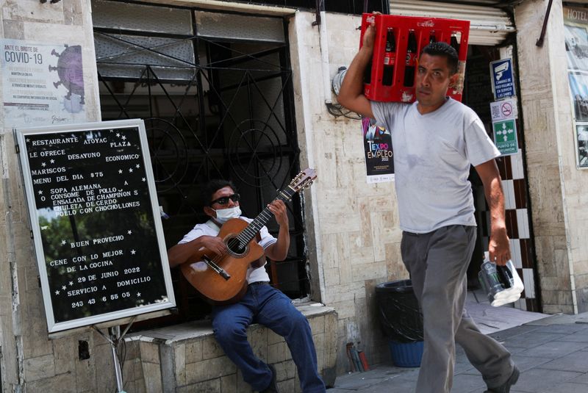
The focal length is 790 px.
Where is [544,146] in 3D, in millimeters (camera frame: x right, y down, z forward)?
(2537, -507, 8047)

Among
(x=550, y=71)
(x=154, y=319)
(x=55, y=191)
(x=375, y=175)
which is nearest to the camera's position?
(x=55, y=191)

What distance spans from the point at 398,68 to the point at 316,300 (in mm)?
2538

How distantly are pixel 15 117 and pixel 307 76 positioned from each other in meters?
2.41

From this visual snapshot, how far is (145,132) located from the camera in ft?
15.7

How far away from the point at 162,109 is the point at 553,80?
399 centimetres

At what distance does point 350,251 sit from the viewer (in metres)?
6.40

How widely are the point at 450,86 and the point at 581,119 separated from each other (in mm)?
4685

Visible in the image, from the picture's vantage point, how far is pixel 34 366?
15.5ft

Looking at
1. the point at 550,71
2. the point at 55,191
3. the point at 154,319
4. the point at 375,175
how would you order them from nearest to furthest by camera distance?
the point at 55,191, the point at 154,319, the point at 375,175, the point at 550,71

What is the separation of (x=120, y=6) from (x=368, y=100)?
2.19 m

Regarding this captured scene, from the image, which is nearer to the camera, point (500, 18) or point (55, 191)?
point (55, 191)

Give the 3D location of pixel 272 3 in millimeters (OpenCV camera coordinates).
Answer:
(-168, -1494, 6133)

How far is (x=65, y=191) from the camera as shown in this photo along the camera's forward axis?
4.49 metres

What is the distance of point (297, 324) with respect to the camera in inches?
199

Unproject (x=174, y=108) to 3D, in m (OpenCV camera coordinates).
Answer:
(-0.97, -0.71, 6.41)

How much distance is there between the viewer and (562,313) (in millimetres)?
8039

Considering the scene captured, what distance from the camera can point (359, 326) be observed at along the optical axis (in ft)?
21.0

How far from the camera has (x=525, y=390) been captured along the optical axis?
193 inches

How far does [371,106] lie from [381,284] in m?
2.54

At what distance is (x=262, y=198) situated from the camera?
21.5ft

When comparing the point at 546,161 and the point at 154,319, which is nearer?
the point at 154,319
